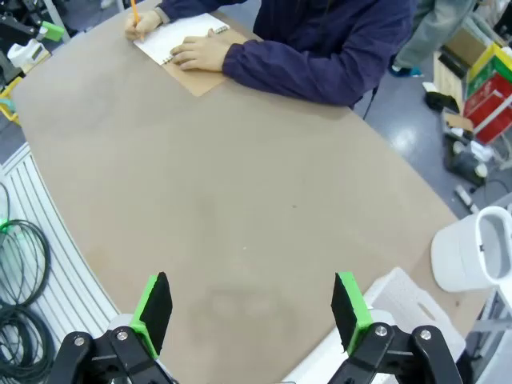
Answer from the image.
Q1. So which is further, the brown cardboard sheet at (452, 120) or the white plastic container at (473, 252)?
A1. brown cardboard sheet

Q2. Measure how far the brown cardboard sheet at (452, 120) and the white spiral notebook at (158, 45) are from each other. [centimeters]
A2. 193.1

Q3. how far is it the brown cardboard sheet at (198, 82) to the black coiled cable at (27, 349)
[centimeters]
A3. 74.9

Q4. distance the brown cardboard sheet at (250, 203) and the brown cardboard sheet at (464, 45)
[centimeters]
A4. 274.9

